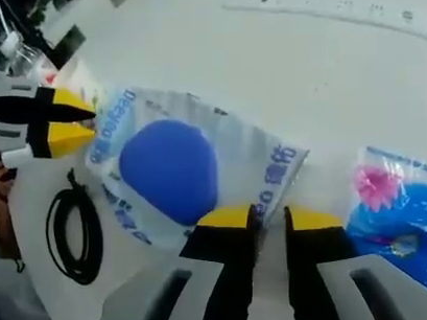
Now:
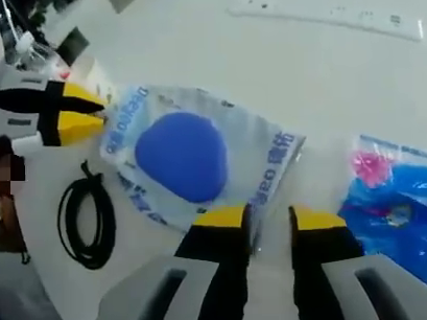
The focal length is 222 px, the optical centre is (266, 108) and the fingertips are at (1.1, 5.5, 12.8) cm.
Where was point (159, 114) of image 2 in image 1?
[146, 121]
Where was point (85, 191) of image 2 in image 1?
[71, 204]
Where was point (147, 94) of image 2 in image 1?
[134, 98]
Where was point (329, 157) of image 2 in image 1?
[332, 174]
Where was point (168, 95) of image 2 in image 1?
[156, 100]
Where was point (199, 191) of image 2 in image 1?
[187, 210]
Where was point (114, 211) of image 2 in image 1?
[101, 226]
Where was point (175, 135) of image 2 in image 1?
[163, 144]
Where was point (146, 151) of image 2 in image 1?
[131, 161]
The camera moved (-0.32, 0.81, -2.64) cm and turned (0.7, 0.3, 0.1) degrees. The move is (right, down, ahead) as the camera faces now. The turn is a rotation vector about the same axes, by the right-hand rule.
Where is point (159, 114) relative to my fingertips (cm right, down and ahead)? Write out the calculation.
Same point in image 1: (146, 121)
Lens distortion: too large to triangulate
Depth by eye ~ 22.1 cm
Right of the camera ~ -11.7 cm
Down from the camera ~ 0.6 cm
From the fingertips = (right, down, depth) - fingertips = (-11.7, 0.6, 22.1) - (1.1, 5.5, 12.8) = (-12.8, -4.9, 9.3) cm
Is that point where the fingertips would close? no
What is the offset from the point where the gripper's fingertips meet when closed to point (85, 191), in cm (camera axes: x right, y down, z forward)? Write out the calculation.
Same point in image 1: (71, 204)
Lens distortion: too large to triangulate
Depth by eye ~ 18.8 cm
Right of the camera ~ -22.2 cm
Down from the camera ~ 10.2 cm
From the fingertips = (right, down, depth) - fingertips = (-22.2, 10.2, 18.8) - (1.1, 5.5, 12.8) = (-23.3, 4.7, 6.0) cm
Is that point where the fingertips would close? no
